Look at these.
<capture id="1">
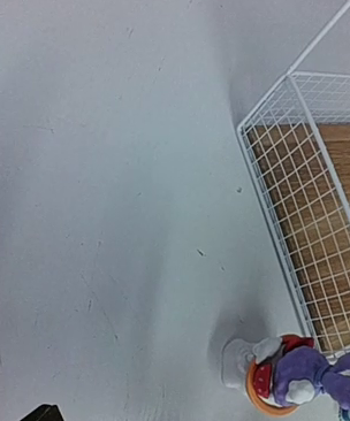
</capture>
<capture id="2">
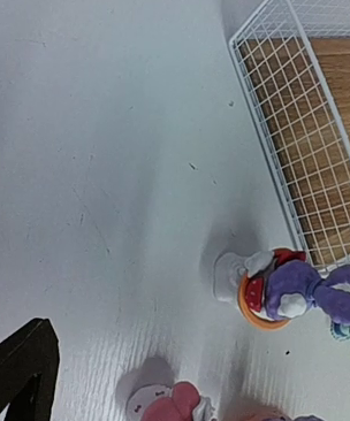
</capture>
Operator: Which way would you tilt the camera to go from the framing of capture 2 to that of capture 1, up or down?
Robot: Up.
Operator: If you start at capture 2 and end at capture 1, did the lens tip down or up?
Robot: Up.
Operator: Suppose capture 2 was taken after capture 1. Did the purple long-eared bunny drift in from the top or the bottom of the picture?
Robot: The bottom.
